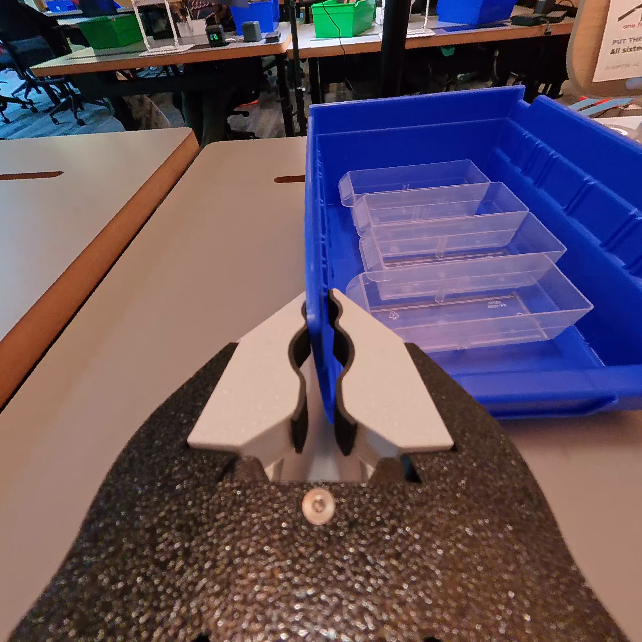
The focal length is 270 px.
Work out whether the spot at (x=23, y=312) or the blue bin at (x=514, y=107) is the more distant one.

blue bin at (x=514, y=107)

Ranking the spot at (x=57, y=403) and the bench at (x=208, y=243) by distance from the camera, which comes out farther?

bench at (x=208, y=243)

Which sits further from the lens, the spot at (x=599, y=635) or the spot at (x=637, y=368)?

spot at (x=637, y=368)

The spot at (x=440, y=281) — depth (millimeters)?

226

Depth to the spot at (x=339, y=172), please. Report lengths in millimeters.

318

Could you work out the distance between the bench at (x=208, y=243) and the spot at (x=339, y=172) (millimeters)?

175

how far away is the spot at (x=85, y=6) from the camera in this shot
Report lengths in millimeters.

3373

So how far is the spot at (x=23, y=312) from the blue bin at (x=514, y=107) (millimeters)?

494

